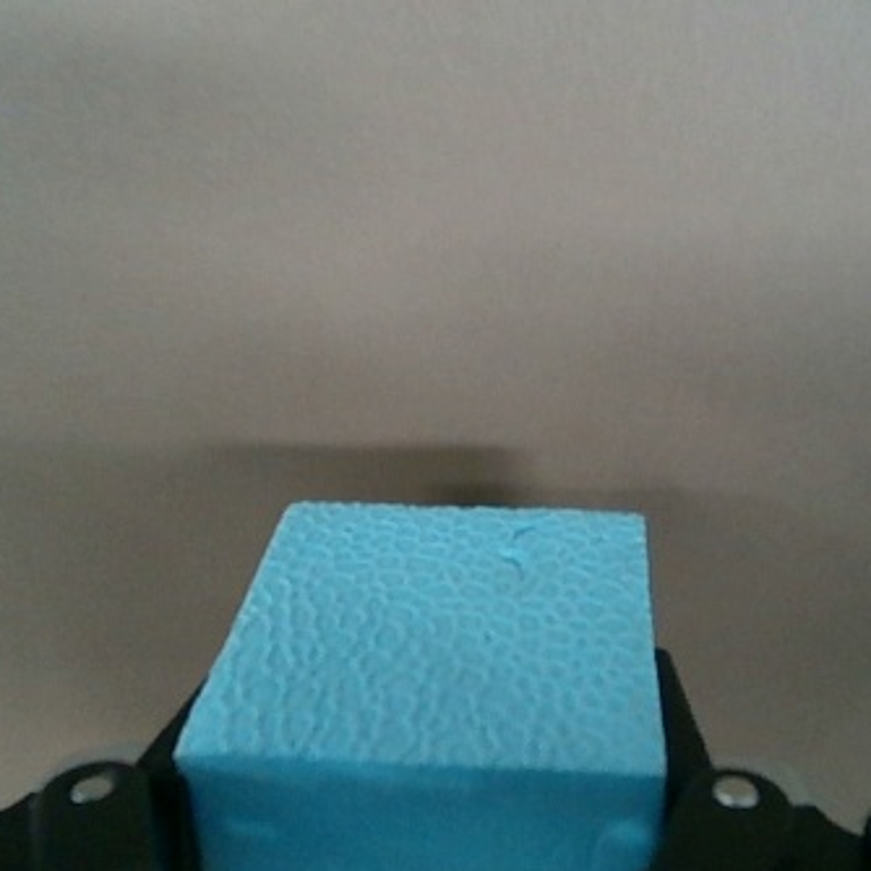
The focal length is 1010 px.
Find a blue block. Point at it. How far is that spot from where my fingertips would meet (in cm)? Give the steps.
Where the fingertips would meet: at (448, 727), depth ≈ 16.4 cm
Blue block: at (426, 744), depth ≈ 11.9 cm
Ahead = object depth − fingertip depth = 11.9 − 16.4 = -4.5 cm
Right of the fingertips ≈ 0.0 cm
Down from the fingertips ≈ -1.5 cm
Distance = √(ahead² + right² + down²) = √((-4.5)² + 0.0² + (-1.5)²) = 4.7 cm
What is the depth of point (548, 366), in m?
0.195
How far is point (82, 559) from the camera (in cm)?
20.3
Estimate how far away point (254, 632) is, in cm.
13.4
